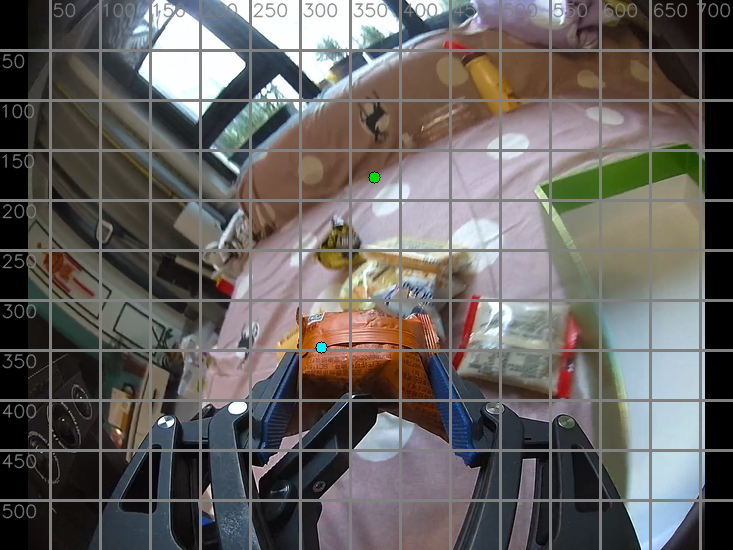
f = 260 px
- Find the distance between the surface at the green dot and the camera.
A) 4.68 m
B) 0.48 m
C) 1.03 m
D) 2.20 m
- B)
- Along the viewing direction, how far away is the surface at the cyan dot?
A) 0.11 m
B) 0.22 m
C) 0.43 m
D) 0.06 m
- A)
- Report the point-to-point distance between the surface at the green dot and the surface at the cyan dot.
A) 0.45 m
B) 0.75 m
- A)
